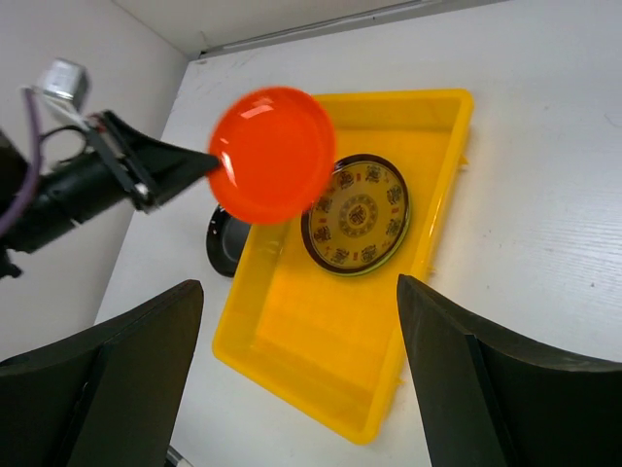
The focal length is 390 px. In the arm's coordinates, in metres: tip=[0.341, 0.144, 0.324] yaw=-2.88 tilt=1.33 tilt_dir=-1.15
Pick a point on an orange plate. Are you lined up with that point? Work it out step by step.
Orange plate: pixel (273, 141)
Spot straight below the gripper: (476, 353)
Offset right in the picture: about -0.135 m
Offset up in the picture: about 0.213 m
Picture right, in the arm's axes = (cos(yaw), sin(yaw)) = (cos(-2.88), sin(-2.88)) = (-0.966, -0.259)
Picture up, in the arm's axes = (-sin(yaw), cos(yaw)) = (0.259, -0.966)
Move = offset right * picture right + offset up * picture up = -0.135 * (-0.966, -0.259) + 0.213 * (0.259, -0.966) = (0.186, -0.171) m
Goal = tip + move = (0.341, 0.144) + (0.186, -0.171) = (0.527, -0.027) m
Length of the move = sqrt(0.186^2 + (-0.171)^2) = 0.253 m
Lined up (within 0.02 m)? 0.253 >= 0.02, so no
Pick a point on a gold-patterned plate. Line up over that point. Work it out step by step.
Gold-patterned plate: pixel (355, 226)
Spot straight below the gripper: (476, 353)
Offset right in the picture: about -0.110 m
Offset up in the picture: about 0.157 m
Picture right, in the arm's axes = (cos(yaw), sin(yaw)) = (cos(-2.88), sin(-2.88)) = (-0.966, -0.259)
Picture up, in the arm's axes = (-sin(yaw), cos(yaw)) = (0.259, -0.966)
Move = offset right * picture right + offset up * picture up = -0.110 * (-0.966, -0.259) + 0.157 * (0.259, -0.966) = (0.147, -0.123) m
Goal = tip + move = (0.341, 0.144) + (0.147, -0.123) = (0.488, 0.021) m
Length of the move = sqrt(0.147^2 + (-0.123)^2) = 0.192 m
Lined up before the move (within 0.02 m)? 0.192 >= 0.02, so no
